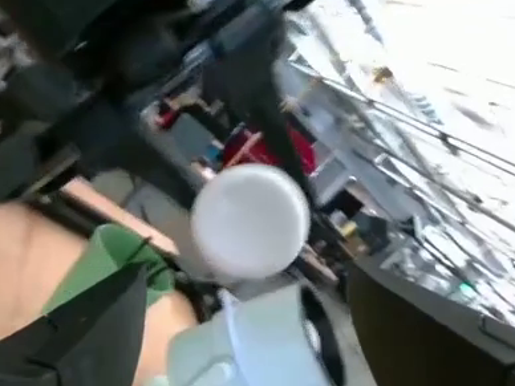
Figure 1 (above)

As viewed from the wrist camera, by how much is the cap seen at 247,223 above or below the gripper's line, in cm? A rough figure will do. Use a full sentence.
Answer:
Measured in the wrist cam image, the cap seen at 247,223's vertical distance from the end effector's aim line is 1 cm up.
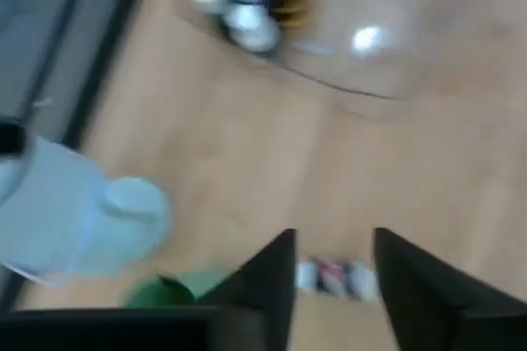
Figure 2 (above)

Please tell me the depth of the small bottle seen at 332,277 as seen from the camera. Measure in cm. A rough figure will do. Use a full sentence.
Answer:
The small bottle seen at 332,277 has a depth from the camera of 34 cm.
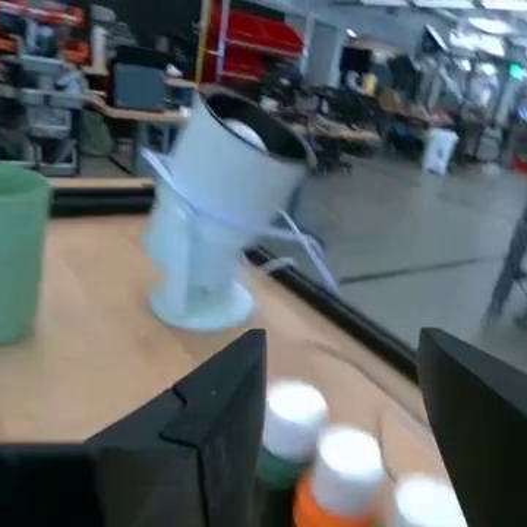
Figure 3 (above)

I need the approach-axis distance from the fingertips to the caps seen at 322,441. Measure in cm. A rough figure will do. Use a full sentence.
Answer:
Measured along the approach axis, the fingertips are short of the caps seen at 322,441 by 6 cm.
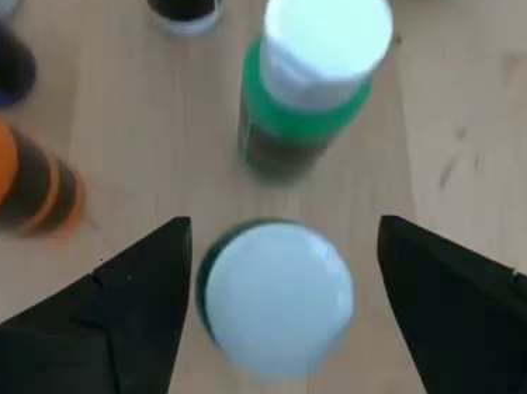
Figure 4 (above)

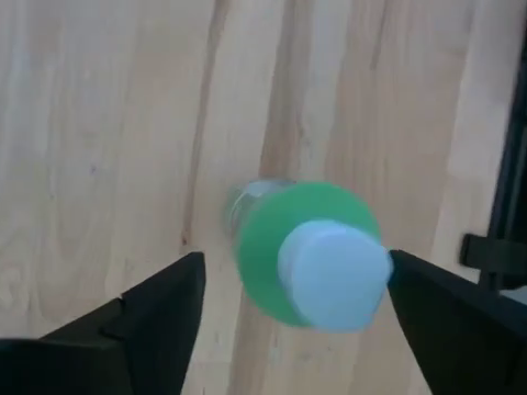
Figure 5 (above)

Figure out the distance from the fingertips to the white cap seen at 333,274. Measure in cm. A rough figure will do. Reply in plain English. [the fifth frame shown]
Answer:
Straight-line range from the fingertips to the white cap seen at 333,274: 2 cm.
